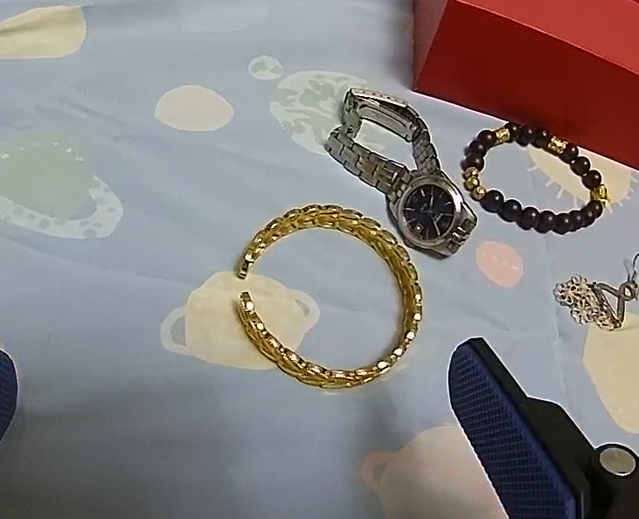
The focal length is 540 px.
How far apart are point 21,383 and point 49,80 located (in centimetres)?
12.5

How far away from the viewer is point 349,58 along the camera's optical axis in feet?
0.757

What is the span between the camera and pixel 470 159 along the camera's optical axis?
208 millimetres

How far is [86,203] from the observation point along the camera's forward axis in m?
0.163

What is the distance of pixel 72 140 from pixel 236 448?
12.0 cm

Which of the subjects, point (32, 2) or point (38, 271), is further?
point (32, 2)

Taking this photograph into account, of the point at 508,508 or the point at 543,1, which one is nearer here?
the point at 508,508

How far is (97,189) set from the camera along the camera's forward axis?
16.7 centimetres

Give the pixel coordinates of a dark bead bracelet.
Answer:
(536,174)

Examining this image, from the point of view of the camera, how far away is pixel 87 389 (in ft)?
0.436

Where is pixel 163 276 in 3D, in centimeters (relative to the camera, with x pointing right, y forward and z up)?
(-4.6, 15.7, -0.5)

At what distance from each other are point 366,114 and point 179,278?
104mm

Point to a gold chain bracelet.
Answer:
[335, 305]

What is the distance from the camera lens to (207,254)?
0.537ft

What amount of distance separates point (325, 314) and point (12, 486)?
0.101m

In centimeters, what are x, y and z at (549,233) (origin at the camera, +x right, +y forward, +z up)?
(9.2, 20.2, 0.8)

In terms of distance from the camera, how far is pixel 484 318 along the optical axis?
17.4cm

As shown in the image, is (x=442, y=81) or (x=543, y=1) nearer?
(x=442, y=81)

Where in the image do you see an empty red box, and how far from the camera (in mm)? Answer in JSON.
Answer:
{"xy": [584, 34], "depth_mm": 306}

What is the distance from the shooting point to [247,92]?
0.676 feet

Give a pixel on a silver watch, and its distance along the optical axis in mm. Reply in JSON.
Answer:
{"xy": [409, 174], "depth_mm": 185}
